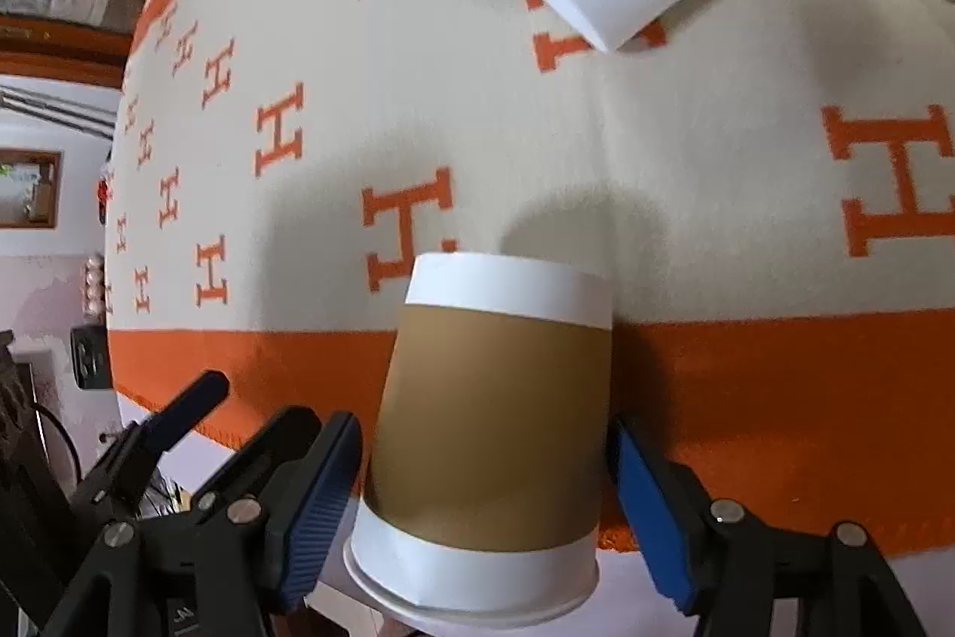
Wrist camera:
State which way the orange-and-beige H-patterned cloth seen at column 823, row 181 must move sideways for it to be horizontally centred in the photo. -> left
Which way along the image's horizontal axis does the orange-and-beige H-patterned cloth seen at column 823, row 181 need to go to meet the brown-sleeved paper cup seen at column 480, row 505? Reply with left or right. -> left
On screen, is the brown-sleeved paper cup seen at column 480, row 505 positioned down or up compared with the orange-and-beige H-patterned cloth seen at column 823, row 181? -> down
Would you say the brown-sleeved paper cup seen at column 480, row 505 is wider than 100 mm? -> no
